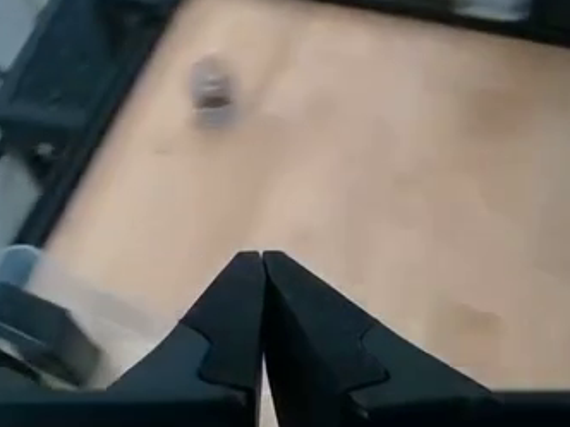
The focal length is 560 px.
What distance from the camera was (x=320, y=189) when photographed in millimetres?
472

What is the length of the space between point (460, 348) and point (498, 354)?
2.5 centimetres

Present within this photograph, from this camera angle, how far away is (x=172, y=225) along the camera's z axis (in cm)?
45.0

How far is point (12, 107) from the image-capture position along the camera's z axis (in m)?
0.846

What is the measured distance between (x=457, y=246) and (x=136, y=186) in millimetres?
264

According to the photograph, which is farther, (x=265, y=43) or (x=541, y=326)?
(x=265, y=43)

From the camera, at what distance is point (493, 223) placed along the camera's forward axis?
462 mm

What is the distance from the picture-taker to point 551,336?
42.1 centimetres

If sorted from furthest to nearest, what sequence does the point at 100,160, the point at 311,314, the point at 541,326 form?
the point at 100,160
the point at 541,326
the point at 311,314

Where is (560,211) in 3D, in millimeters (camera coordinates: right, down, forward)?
(213, -2, 469)

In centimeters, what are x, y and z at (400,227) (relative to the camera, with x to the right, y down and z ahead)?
(8.9, 1.0, 45.7)

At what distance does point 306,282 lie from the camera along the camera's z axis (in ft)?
0.299

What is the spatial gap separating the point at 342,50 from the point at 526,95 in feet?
0.552

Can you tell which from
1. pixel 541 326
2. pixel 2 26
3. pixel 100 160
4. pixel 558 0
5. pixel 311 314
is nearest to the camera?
pixel 311 314

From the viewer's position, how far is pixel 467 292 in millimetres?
434

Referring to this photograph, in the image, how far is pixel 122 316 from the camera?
41.3cm

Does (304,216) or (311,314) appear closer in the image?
(311,314)

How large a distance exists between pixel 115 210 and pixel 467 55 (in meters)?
0.358

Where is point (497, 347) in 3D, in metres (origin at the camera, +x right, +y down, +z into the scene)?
(0.145, 0.093, 0.416)

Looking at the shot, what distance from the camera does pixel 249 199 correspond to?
46.5 cm

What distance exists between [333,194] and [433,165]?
8.9cm

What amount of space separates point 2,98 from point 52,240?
1.768 feet

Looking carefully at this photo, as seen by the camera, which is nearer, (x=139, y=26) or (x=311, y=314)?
(x=311, y=314)
